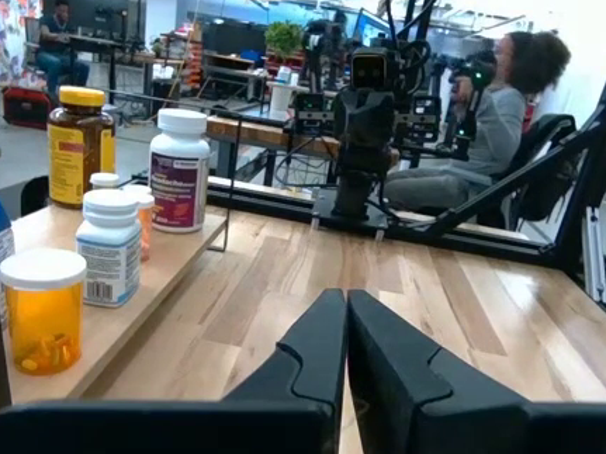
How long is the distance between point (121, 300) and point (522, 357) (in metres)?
0.392

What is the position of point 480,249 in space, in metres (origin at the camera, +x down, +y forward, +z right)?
(0.037, 0.735, 0.289)

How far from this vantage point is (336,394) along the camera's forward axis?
2.37 inches

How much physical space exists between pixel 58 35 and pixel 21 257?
5.037 meters

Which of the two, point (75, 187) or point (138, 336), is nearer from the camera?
point (138, 336)

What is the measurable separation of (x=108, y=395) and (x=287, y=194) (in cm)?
54.8

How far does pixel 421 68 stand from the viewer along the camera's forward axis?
620 millimetres

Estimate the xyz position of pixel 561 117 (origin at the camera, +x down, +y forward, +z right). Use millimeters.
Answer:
(-483, 1976, 1140)

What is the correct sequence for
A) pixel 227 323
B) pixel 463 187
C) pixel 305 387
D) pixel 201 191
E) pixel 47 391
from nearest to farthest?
pixel 305 387
pixel 47 391
pixel 227 323
pixel 201 191
pixel 463 187

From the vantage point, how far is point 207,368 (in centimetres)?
37.2

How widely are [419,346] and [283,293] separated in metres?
0.448

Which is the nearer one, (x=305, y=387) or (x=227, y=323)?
(x=305, y=387)

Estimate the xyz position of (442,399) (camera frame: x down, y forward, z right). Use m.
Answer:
(0.022, 0.058, 0.018)

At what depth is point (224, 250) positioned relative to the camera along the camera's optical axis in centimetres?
59.8

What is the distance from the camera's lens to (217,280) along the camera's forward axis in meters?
0.519

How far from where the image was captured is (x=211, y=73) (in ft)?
15.014

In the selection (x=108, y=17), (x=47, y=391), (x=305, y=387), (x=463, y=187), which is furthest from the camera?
(x=108, y=17)

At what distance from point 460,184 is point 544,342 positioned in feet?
4.505

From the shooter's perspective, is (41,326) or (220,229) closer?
(41,326)

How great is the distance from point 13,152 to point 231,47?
218.0 centimetres

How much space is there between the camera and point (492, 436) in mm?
40

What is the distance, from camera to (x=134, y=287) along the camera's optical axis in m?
0.375

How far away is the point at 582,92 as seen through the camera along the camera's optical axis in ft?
11.556
